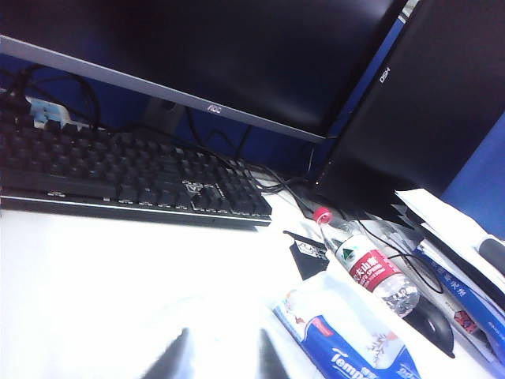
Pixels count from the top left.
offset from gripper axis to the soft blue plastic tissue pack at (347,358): 90 mm right, 221 mm down
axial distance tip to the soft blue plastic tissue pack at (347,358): 155 mm
